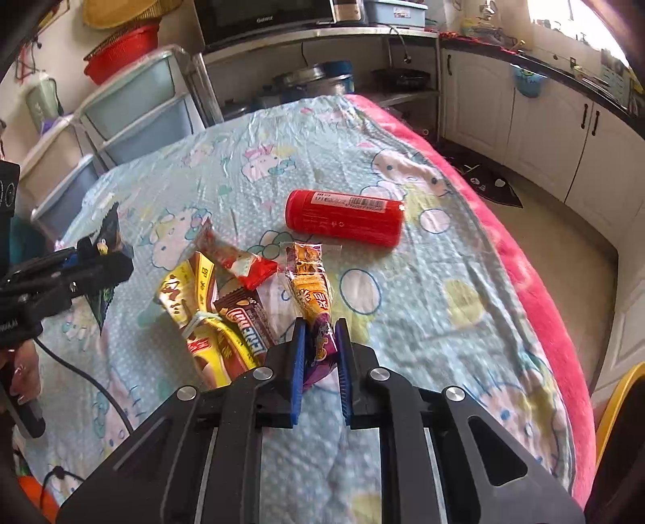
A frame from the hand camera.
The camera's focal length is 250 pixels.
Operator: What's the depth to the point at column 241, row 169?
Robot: Approx. 0.307 m.
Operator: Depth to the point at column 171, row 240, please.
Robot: Approx. 0.239 m.
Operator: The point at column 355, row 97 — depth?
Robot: Approx. 0.480 m.
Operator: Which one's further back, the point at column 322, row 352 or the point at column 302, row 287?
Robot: The point at column 302, row 287.
